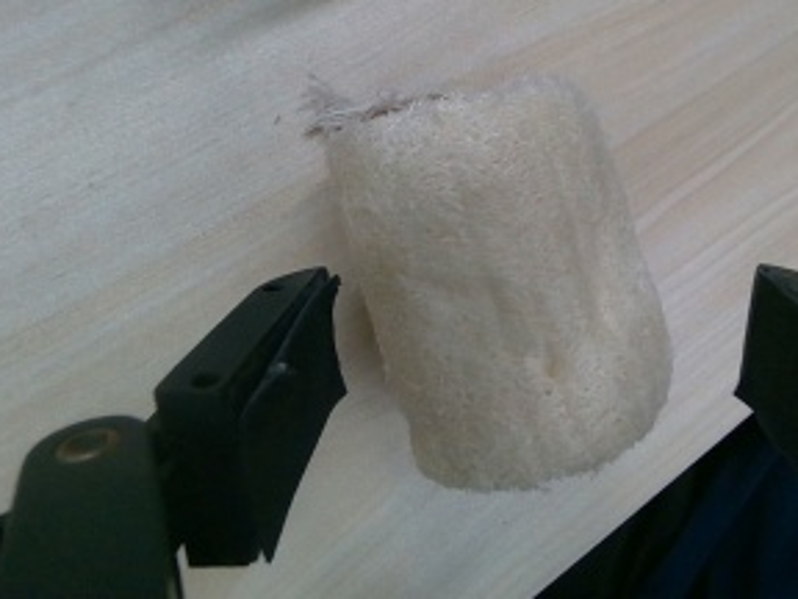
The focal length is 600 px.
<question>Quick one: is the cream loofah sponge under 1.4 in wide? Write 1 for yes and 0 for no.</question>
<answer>0</answer>
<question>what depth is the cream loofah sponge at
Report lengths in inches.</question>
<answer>About 4.4 in from the camera.</answer>
